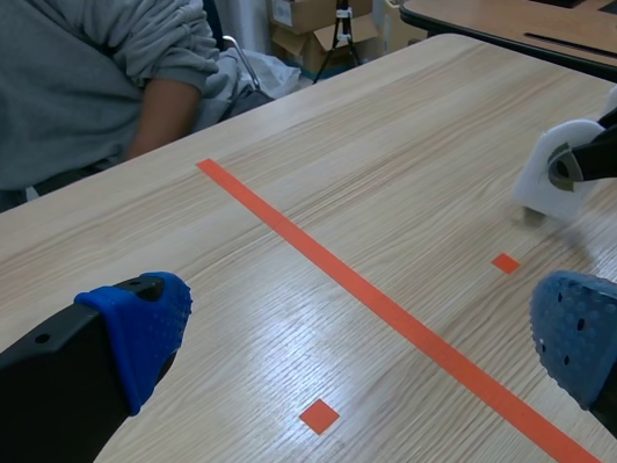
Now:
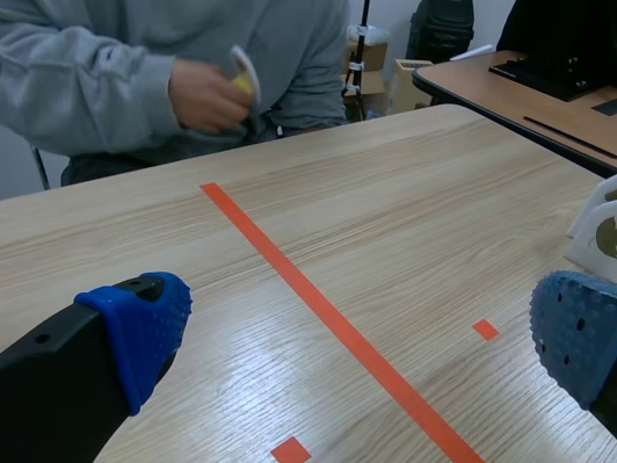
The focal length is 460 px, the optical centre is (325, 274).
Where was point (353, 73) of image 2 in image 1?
[341, 22]
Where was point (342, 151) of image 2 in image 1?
[335, 104]
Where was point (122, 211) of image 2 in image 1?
[122, 203]
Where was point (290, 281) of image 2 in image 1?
[298, 245]
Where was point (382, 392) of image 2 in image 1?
[404, 343]
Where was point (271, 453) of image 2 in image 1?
[300, 417]
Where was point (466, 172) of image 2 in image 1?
[468, 103]
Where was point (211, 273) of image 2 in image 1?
[218, 250]
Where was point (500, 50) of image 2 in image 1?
out of view
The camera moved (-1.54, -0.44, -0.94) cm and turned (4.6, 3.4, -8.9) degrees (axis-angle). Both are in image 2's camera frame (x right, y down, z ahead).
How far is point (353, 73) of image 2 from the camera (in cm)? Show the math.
Same point in image 1: (341, 22)
Lens distortion: small
Without the rotation = (341, 22) rotated by (-4.6, -3.4, 8.9) degrees = (348, 72)
Shift in x = 348 - 353 = -5 px, too small to triangulate
Depth by eye ~ 193.9 cm
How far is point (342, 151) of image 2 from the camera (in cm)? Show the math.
Same point in image 1: (335, 104)
Lens distortion: small
Without the rotation = (335, 104) rotated by (-4.6, -3.4, 8.9) degrees = (331, 146)
Shift in x = 331 - 342 = -11 px
Pixels from centre = 331 - 325 = 6 px
Depth = (focal length * move right - pixels from centre * move ahead) / shift = (460 * (-1.54) - 6 * (-0.94)) / (-11) = (-708.4 - (-5.64)) / (-11) = -702.76 / (-11) = 63.9 cm
